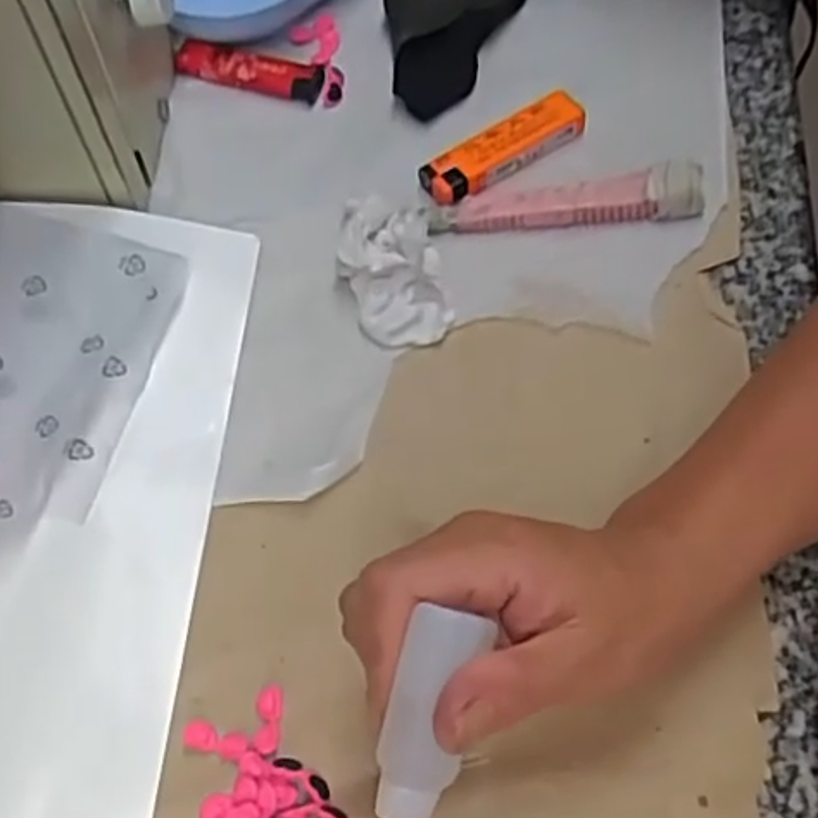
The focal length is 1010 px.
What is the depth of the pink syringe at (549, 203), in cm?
45.3
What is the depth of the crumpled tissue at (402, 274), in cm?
43.8
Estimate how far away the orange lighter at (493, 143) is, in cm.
47.2
